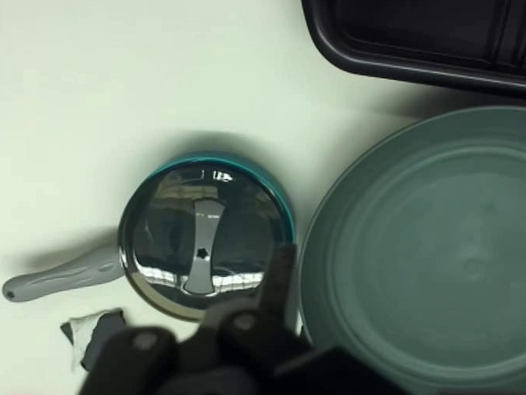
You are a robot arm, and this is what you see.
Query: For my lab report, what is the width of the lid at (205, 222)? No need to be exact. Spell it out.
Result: Twelve centimetres.
